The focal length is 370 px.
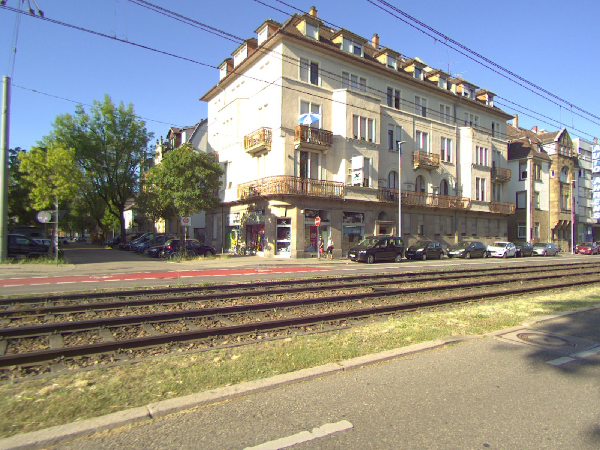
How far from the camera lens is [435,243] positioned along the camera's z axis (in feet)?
100

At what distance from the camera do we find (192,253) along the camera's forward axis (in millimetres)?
24780

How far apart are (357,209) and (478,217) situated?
18588 mm

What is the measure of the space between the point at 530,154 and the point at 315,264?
41.2 meters

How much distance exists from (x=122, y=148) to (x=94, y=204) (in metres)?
16.7

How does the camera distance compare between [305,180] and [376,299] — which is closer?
[376,299]

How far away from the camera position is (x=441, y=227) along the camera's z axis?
38010 mm

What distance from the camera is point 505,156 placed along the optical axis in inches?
2008

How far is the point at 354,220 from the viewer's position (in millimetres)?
31086

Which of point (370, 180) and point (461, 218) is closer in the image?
point (370, 180)

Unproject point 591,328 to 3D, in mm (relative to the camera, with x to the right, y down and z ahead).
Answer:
(4869, 1663, 6443)

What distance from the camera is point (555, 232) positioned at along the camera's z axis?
53188 mm

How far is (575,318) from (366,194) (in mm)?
24119

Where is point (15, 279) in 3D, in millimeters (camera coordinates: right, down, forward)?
(-9711, 1774, 12102)

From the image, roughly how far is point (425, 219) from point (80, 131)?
37.0 m

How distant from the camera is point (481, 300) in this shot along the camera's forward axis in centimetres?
951

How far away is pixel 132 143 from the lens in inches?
1540

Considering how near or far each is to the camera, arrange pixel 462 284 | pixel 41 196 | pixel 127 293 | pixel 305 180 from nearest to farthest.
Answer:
pixel 127 293 < pixel 462 284 < pixel 41 196 < pixel 305 180

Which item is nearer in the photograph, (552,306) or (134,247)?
(552,306)

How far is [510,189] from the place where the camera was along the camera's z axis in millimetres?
50584

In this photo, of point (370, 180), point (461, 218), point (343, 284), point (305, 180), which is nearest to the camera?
point (343, 284)

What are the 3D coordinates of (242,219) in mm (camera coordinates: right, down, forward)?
(-4914, -413, 30977)

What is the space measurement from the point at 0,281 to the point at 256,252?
1832cm
